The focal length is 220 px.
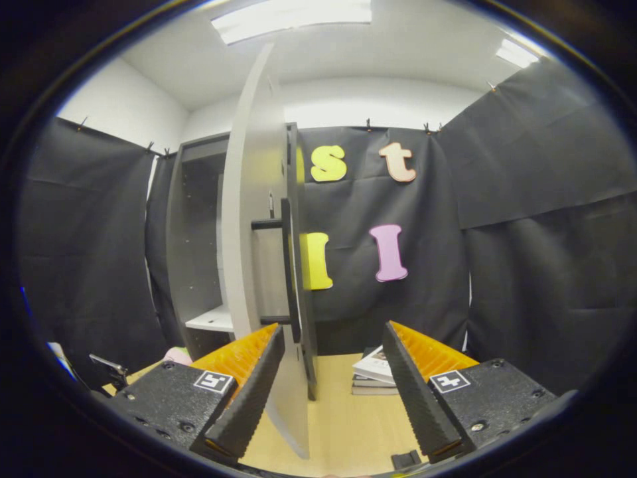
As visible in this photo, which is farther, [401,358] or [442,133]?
[442,133]

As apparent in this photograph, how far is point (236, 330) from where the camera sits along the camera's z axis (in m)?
0.139

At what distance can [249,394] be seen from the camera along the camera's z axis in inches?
2.58

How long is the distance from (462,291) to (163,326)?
1500 millimetres

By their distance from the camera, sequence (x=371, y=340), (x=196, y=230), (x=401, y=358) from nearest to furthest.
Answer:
1. (x=401, y=358)
2. (x=196, y=230)
3. (x=371, y=340)

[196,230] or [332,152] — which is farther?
[332,152]

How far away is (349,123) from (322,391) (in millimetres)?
1386

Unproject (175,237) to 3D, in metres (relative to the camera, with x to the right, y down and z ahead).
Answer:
(-0.384, -0.008, 0.480)

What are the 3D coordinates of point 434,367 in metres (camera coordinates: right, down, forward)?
(0.056, 0.072, 0.075)

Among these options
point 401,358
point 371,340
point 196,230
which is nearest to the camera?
point 401,358

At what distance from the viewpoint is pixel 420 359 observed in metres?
0.088

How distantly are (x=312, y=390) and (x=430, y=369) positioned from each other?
1.924 feet

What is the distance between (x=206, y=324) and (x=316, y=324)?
487mm

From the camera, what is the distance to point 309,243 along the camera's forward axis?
883mm

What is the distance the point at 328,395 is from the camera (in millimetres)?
492

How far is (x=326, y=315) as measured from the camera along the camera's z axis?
840mm

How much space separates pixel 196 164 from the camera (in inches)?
20.25

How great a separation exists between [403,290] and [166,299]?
1.125 metres

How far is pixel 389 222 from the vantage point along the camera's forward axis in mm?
881

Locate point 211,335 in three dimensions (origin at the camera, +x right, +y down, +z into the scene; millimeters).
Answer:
(-342, 338, 546)

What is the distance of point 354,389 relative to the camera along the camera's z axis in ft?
1.627

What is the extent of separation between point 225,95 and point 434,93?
5.377 ft
